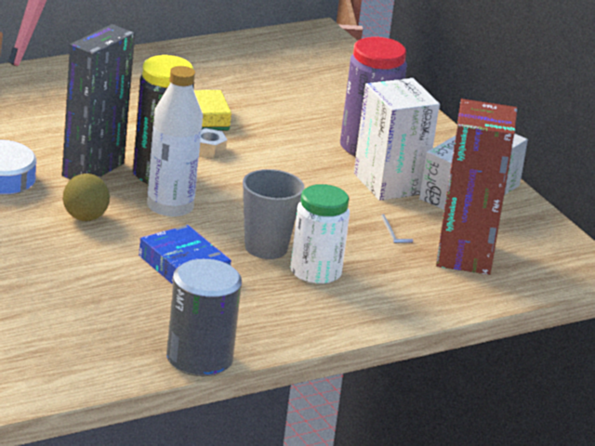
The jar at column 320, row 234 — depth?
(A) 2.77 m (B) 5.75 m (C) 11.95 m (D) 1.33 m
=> (A) 2.77 m
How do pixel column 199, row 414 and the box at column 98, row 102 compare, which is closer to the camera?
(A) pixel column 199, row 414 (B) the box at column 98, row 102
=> (B) the box at column 98, row 102
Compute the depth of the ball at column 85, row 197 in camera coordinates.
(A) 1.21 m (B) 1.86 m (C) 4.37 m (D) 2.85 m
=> (D) 2.85 m
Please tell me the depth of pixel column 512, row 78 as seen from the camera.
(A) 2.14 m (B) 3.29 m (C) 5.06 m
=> (B) 3.29 m
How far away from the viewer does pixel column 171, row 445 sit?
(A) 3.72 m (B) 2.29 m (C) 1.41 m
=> (A) 3.72 m
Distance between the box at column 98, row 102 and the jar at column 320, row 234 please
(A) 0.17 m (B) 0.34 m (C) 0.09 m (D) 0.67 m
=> (B) 0.34 m
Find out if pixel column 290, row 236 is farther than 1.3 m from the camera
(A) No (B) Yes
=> (B) Yes
